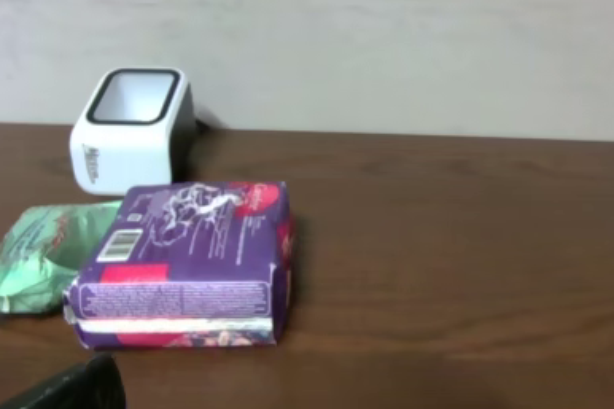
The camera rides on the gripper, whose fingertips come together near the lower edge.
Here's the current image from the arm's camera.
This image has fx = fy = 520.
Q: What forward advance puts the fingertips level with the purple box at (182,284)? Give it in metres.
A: 0.174 m.
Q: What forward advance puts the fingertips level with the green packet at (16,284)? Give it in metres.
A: 0.193 m.
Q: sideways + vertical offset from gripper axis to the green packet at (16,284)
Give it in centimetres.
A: 22.0 cm left, 9.9 cm down.
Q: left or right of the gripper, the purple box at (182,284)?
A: Left.
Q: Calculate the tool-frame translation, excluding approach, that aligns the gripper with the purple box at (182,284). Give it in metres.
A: 0.109 m left, 0.086 m down.
